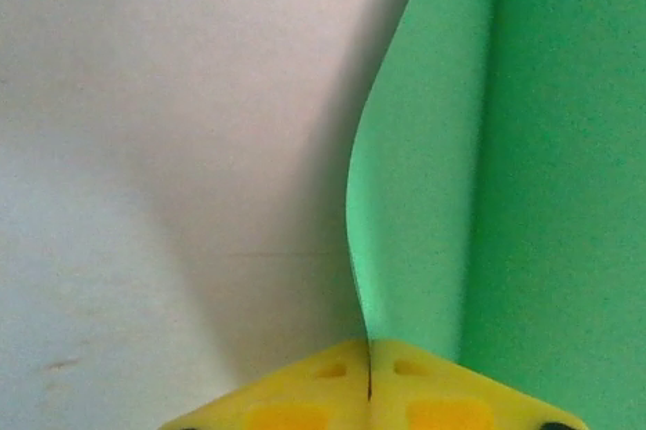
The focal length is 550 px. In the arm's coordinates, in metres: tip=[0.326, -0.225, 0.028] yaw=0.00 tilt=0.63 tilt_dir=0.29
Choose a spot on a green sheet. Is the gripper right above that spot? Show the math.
Green sheet: pixel (574, 215)
Where the gripper would land: (342, 343)
Gap right in the image ≈ 0.045 m
Gap up in the image ≈ 0.020 m
Image right, in the arm's axes = (cos(yaw), sin(yaw)) = (cos(0.00), sin(0.00)) = (1.000, 0.000)
Image up, in the arm's axes = (-sin(yaw), cos(yaw)) = (0.000, 1.000)
Move = gap right · image right + gap up · image up = 0.045 · (1.000, 0.000) + 0.020 · (0.000, 1.000) = (0.045, 0.020) m
Goal = tip + move = (0.326, -0.225) + (0.045, 0.020) = (0.371, -0.205) m
Length of the move = √(0.045² + 0.020²) = 0.049 m
Lined up (within 0.02 m)? 0.049 ≥ 0.02, so no
